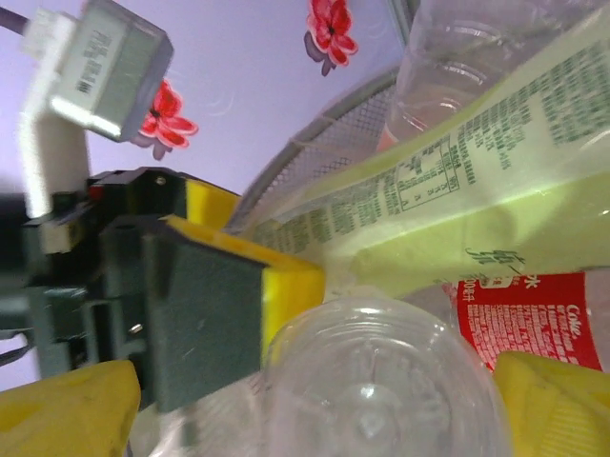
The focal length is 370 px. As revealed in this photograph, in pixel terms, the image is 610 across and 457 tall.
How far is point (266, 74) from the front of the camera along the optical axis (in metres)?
0.518

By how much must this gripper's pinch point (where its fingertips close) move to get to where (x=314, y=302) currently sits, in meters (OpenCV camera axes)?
(0.001, -0.010, 0.040)

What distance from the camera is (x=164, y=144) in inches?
19.47

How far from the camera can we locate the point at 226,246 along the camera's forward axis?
117 mm

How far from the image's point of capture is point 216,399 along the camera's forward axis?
142 mm

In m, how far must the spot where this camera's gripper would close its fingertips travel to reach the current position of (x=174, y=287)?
0.046

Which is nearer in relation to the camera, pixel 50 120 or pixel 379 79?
pixel 50 120

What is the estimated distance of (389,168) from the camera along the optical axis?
13.6cm

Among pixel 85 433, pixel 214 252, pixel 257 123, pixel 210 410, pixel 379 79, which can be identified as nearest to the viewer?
pixel 85 433

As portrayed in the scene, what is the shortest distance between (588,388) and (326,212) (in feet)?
0.329

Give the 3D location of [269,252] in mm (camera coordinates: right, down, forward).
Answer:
(-14, 8, 132)

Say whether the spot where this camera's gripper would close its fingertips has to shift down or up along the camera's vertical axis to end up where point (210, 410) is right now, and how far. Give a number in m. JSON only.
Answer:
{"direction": "down", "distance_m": 0.033}

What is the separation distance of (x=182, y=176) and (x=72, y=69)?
0.089 m

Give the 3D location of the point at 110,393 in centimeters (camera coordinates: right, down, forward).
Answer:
(-4.5, 3.7, 8.3)

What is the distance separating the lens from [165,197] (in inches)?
7.88

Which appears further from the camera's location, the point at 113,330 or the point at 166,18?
the point at 166,18

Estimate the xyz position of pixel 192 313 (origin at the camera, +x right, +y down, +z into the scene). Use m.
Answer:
(-0.034, 0.025, 0.108)

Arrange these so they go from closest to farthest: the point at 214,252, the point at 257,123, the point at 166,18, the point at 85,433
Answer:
the point at 85,433
the point at 214,252
the point at 166,18
the point at 257,123

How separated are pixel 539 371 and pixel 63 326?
12.9cm

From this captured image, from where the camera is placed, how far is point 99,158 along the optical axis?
461mm

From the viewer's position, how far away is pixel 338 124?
211mm

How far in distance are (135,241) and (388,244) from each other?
0.083 m

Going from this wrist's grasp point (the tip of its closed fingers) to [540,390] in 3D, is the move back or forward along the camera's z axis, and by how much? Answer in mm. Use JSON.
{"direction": "back", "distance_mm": 18}

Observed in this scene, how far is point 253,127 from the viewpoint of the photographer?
1.798 feet

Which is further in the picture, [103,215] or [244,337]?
[103,215]

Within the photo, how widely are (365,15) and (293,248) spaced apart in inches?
20.29
